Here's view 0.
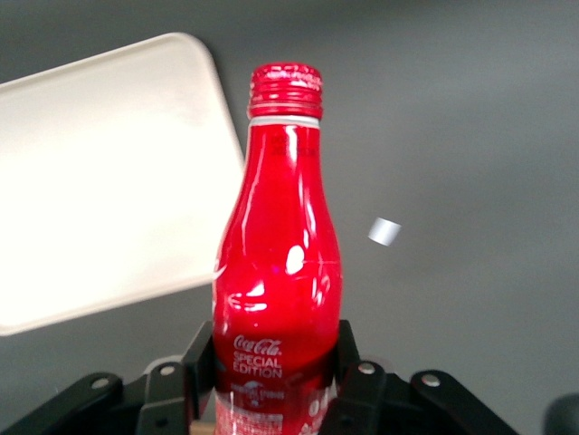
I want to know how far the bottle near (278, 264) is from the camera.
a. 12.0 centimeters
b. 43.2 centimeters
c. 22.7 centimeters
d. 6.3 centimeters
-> a
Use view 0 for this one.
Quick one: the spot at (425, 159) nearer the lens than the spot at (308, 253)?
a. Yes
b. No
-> b
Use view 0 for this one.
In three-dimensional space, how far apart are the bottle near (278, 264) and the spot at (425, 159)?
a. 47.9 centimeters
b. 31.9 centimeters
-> b
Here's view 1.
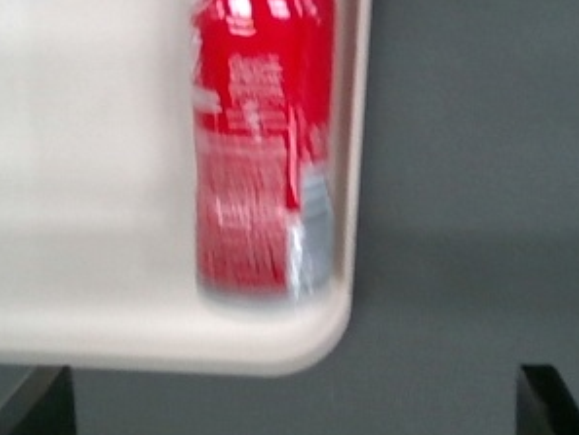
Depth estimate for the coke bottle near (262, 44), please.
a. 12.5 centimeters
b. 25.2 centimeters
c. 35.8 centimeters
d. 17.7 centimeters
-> b
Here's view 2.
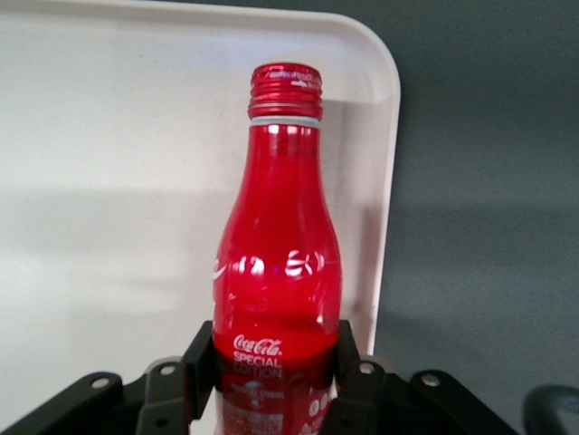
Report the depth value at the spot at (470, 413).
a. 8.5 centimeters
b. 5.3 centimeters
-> a
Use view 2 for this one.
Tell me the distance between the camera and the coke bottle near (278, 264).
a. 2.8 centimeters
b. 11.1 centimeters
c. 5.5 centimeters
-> b
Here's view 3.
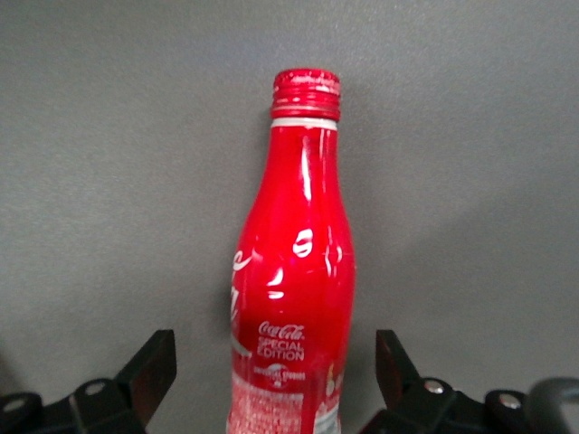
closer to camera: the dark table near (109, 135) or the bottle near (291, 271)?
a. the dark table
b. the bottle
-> b
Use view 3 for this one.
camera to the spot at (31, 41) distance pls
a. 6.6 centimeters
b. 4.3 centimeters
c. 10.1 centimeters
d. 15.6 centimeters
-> d
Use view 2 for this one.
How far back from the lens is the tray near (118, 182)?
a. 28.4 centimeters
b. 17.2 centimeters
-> b
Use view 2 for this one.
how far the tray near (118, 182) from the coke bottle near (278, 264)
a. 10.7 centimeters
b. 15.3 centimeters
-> a
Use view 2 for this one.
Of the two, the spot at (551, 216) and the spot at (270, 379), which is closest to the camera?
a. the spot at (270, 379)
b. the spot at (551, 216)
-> a
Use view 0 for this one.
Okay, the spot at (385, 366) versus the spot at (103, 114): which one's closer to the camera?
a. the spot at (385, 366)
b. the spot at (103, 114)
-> b
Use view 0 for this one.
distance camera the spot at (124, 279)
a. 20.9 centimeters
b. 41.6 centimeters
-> b
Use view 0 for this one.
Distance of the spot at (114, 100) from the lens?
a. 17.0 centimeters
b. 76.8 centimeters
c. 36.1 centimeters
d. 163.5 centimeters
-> c
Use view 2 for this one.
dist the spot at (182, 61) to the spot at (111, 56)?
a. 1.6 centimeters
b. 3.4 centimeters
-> b
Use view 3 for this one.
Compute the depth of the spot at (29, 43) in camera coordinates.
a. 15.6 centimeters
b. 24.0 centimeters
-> a
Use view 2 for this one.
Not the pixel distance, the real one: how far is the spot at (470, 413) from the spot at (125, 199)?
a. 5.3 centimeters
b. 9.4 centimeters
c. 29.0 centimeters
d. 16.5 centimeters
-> d
